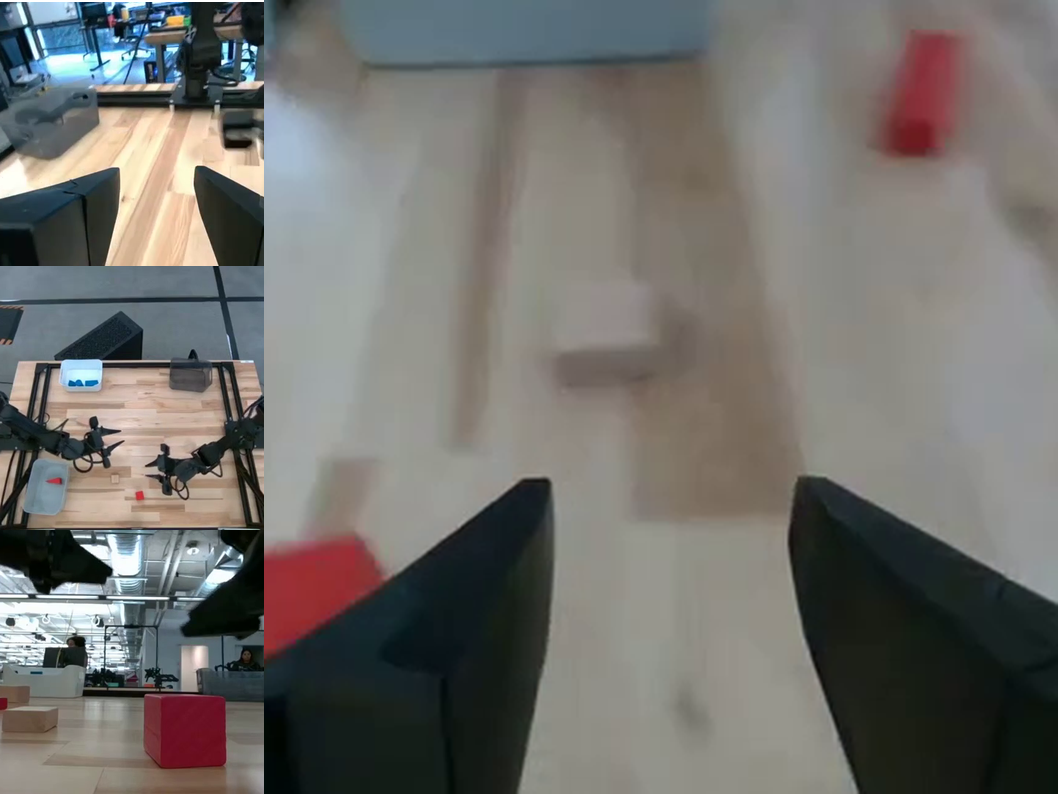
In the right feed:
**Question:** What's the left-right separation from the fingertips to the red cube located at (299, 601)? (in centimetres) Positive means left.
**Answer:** 7.7

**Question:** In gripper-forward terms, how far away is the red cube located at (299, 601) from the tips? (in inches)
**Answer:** 1.9

